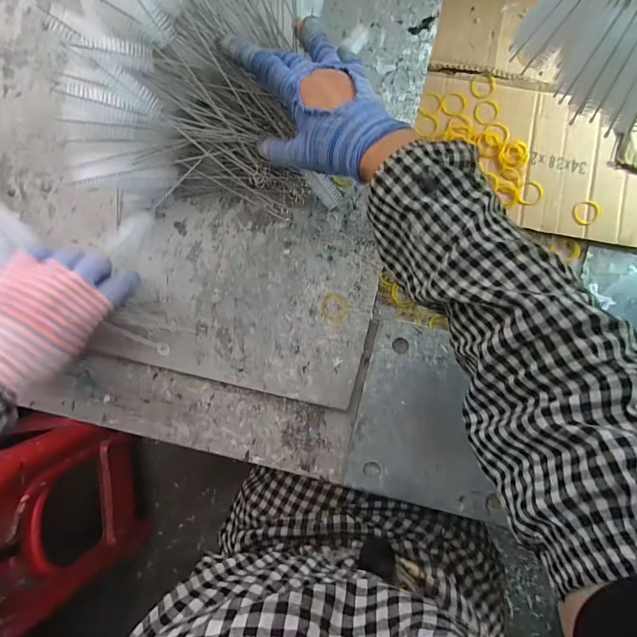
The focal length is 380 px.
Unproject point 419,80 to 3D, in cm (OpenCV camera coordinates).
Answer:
(11.6, -27.4, 44.0)

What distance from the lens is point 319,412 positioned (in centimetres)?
43.1

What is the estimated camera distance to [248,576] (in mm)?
327

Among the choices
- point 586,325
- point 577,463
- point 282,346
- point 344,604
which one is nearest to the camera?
point 577,463

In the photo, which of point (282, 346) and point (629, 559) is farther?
point (282, 346)

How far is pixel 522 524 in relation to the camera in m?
0.233

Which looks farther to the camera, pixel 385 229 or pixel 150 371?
pixel 150 371

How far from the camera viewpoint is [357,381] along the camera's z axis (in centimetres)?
43.3

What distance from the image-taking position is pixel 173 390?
42.7 centimetres

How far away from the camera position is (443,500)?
0.419 meters

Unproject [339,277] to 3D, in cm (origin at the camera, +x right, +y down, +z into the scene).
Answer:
(2.3, -4.6, 42.8)

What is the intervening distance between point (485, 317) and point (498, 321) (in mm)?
12

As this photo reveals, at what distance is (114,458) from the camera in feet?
3.133

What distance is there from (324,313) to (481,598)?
38.2 cm

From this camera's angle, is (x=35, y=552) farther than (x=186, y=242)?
Yes

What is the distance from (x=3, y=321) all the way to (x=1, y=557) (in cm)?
57.8

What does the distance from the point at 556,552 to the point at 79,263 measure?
0.414 metres

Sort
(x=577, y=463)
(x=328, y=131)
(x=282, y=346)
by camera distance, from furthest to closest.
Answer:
(x=282, y=346), (x=328, y=131), (x=577, y=463)

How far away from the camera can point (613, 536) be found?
191 millimetres

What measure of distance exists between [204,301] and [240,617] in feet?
0.943

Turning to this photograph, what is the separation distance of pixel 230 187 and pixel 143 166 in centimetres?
8.7

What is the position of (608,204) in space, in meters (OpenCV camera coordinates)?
(0.331, -0.130, 0.436)

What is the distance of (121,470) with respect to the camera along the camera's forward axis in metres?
0.977
